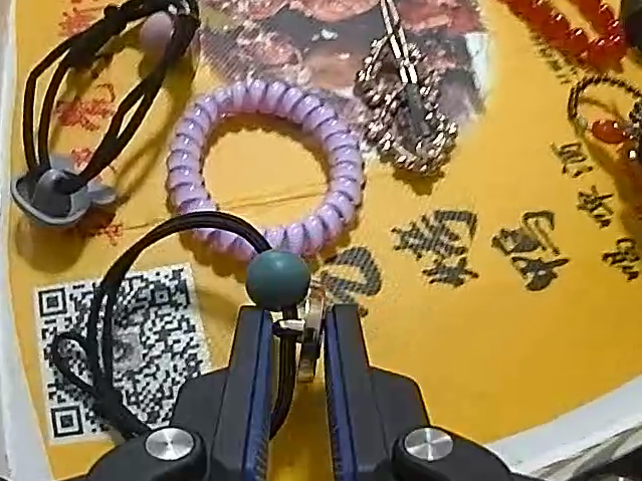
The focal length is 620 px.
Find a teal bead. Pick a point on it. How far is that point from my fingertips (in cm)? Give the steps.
Where the fingertips would meet: pixel (301, 323), depth: about 13.1 cm
Teal bead: pixel (278, 277), depth: about 12.3 cm
Ahead = object depth - fingertip depth = 12.3 - 13.1 = -0.8 cm
Right of the fingertips: about -0.5 cm
Down from the fingertips: about -1.2 cm
Total distance = sqrt(ahead^2 + right^2 + down^2) = sqrt((-0.8)^2 + (-0.5)^2 + (-1.2)^2) = 1.5 cm
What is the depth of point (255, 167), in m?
0.165
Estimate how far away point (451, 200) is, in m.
0.167
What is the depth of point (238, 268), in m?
0.148
